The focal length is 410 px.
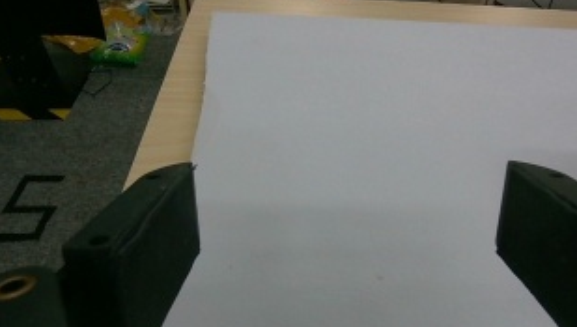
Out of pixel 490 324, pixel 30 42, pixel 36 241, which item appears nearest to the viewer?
pixel 490 324

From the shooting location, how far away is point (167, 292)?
8.4 cm

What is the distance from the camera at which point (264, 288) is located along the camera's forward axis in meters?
0.178

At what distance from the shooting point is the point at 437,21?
0.391m

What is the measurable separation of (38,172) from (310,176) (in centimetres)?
113.9

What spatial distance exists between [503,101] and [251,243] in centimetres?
20.8

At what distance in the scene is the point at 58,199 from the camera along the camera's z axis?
1072 millimetres

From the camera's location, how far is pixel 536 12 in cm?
42.3

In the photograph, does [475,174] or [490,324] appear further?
[475,174]

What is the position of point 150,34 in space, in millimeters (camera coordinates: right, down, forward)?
(-552, -519, 1657)

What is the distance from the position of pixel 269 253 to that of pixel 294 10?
0.286 meters

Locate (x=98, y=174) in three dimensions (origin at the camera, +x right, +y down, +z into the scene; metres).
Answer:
(-0.512, 0.030, 1.129)

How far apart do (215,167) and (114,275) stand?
16.5 centimetres

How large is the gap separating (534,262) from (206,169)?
174 millimetres

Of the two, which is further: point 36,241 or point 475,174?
point 36,241

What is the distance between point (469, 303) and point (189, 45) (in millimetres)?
289

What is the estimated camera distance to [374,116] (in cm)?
26.3

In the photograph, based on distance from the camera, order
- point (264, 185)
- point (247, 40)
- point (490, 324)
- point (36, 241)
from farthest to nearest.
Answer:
point (36, 241) > point (247, 40) > point (264, 185) > point (490, 324)

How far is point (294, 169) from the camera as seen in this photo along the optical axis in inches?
9.00

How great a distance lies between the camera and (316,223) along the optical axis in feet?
0.665

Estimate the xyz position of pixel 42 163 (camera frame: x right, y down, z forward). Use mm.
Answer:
(-675, 0, 1157)

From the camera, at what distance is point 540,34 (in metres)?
0.353

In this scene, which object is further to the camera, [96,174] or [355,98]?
[96,174]
